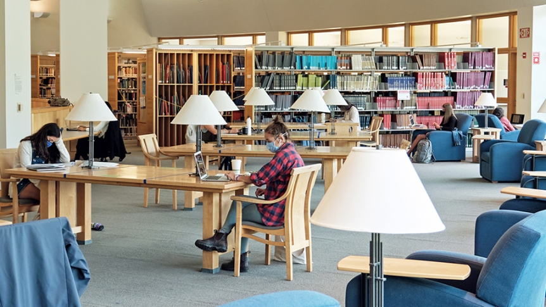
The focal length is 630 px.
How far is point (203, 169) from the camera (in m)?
4.906
